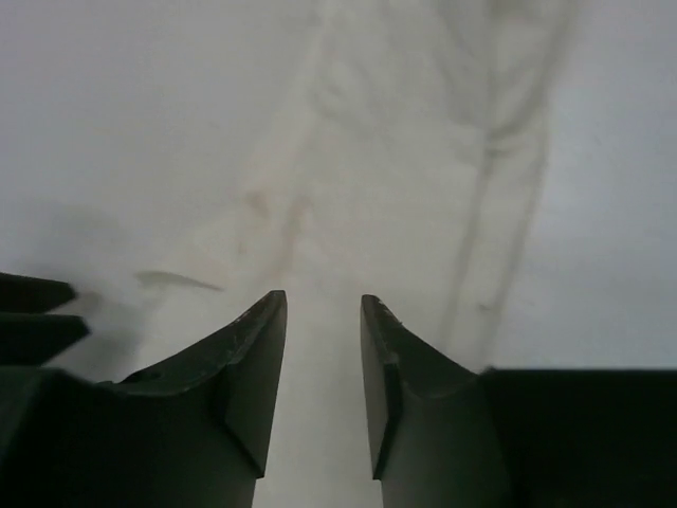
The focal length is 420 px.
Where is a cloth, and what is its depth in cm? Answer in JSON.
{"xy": [391, 185], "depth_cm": 25.8}
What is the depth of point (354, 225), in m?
0.265
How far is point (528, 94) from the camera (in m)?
0.234
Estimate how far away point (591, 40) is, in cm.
22.5
